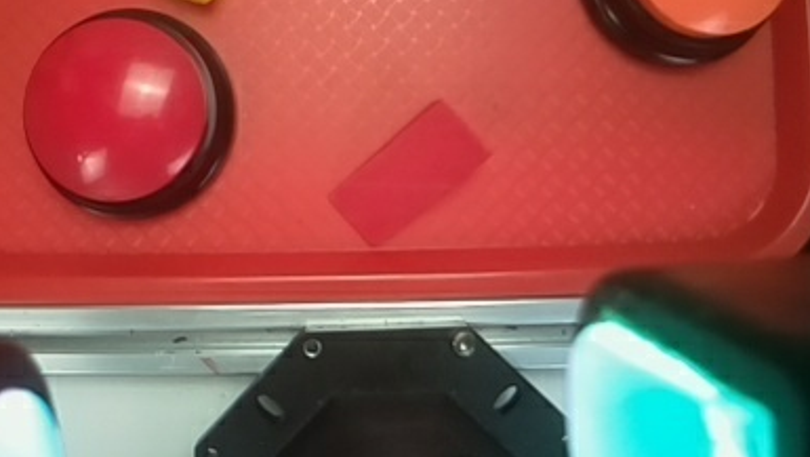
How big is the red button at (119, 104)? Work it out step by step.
Physical span ≈ 7.4 cm
Edges: (48, 176), (182, 42)
Apparent span = √((182 − 48)² + (176 − 42)²) = 190 px
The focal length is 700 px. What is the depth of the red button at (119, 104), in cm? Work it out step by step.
Distance = focal length × physical span ÷ apparent span = 700 × 7.4 ÷ 190 = 27.3 cm
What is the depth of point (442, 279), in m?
0.28
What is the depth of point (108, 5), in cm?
29.5
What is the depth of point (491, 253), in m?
0.29
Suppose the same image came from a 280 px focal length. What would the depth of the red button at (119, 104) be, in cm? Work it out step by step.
Distance = focal length × physical span ÷ apparent span = 280 × 7.4 ÷ 190 = 10.9 cm
